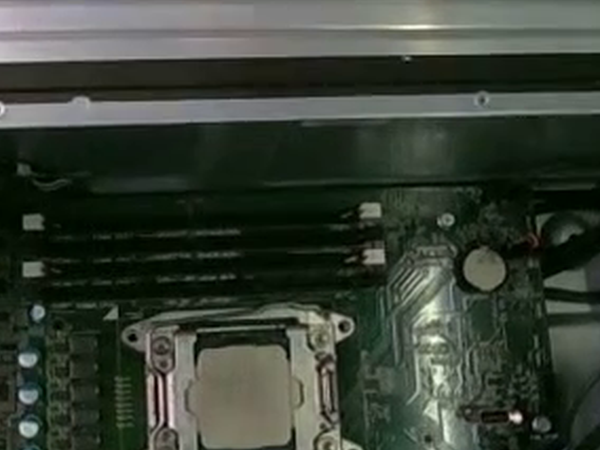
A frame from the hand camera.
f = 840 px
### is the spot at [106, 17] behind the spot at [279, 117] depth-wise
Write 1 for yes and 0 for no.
1

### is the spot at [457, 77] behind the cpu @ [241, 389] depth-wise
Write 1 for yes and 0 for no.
0

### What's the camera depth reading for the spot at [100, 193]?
37.4 centimetres

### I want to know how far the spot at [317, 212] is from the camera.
38.9 centimetres

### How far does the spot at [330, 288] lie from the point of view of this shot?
38.5 centimetres

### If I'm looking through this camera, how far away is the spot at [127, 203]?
37.5 centimetres

